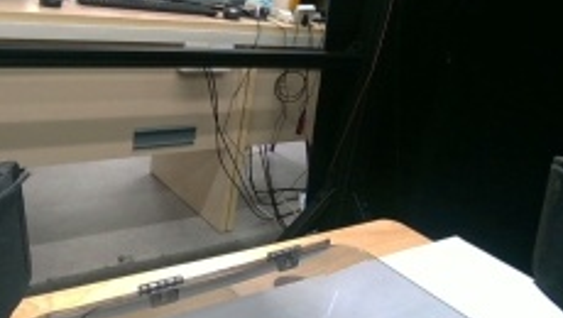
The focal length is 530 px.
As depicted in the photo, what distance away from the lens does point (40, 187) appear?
6.534ft

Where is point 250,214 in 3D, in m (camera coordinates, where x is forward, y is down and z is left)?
(2.042, 0.210, 0.123)

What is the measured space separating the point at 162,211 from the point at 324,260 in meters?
1.640

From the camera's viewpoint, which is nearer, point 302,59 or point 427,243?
point 427,243

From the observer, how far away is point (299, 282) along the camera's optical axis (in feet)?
1.343

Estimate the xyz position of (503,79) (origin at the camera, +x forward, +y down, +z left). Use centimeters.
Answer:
(143.1, -20.7, -56.7)

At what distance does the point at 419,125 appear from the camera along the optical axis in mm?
1637

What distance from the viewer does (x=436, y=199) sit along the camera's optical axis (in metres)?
1.636

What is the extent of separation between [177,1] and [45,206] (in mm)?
885

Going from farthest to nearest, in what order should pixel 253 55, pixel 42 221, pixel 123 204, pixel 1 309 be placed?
pixel 123 204 → pixel 42 221 → pixel 253 55 → pixel 1 309

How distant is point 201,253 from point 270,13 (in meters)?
0.859

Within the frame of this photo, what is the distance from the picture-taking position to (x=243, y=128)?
5.706 feet

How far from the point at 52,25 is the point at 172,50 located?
12.85 inches

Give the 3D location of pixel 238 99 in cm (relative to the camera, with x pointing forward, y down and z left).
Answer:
(168.7, -19.2, 14.1)

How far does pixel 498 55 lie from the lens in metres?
1.435

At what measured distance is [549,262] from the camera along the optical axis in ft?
0.321

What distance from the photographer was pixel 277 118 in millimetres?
1816

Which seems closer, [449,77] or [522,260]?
[522,260]

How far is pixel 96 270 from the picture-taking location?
61.48 inches

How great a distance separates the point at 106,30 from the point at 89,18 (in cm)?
6.0

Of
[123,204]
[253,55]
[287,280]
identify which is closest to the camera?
[287,280]

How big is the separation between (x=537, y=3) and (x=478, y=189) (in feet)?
1.646
